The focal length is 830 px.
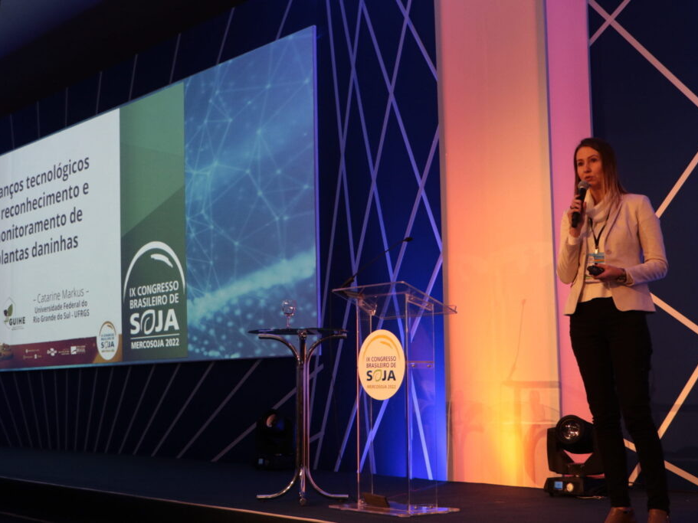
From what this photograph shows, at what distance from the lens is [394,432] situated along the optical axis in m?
3.93

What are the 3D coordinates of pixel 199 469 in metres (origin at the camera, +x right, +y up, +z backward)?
(-0.91, -1.27, -5.05)

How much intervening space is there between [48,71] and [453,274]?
4758mm

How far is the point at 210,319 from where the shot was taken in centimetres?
564

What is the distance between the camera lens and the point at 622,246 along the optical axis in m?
2.52

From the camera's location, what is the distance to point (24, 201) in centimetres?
738

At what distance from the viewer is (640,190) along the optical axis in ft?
12.5

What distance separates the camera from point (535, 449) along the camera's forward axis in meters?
3.98

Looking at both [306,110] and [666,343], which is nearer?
[666,343]

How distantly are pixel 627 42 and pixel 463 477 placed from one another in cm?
227

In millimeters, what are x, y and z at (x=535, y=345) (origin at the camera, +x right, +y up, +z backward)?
(908, -411, -4048)

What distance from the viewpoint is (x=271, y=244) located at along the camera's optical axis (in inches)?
209

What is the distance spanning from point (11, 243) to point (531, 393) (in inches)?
209

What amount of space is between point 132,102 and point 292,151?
188 centimetres

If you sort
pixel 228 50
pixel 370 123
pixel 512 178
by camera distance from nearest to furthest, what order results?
pixel 512 178 < pixel 370 123 < pixel 228 50

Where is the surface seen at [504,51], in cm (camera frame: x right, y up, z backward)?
(80, 108, -428)

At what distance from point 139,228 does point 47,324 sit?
4.80 feet

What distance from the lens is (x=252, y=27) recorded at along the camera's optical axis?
577 centimetres

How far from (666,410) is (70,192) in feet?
16.5

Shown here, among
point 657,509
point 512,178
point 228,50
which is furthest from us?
point 228,50

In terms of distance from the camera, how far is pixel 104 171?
6552mm

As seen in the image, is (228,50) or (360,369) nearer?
(360,369)

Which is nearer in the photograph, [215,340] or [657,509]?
[657,509]
